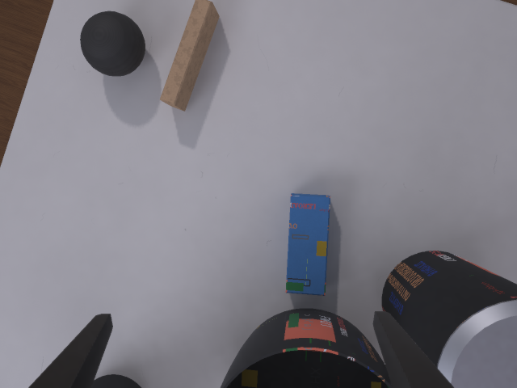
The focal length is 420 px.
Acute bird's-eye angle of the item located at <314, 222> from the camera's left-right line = 87°
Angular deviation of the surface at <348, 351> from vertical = 0°
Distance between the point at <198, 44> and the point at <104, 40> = 5.6 cm
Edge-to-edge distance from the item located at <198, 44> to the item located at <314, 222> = 9.2 cm
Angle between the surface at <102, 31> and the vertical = 82°
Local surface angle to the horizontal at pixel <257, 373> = 0°
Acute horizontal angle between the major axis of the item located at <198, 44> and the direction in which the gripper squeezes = 69°
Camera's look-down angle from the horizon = 84°
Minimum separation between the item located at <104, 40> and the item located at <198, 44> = 2.3 cm
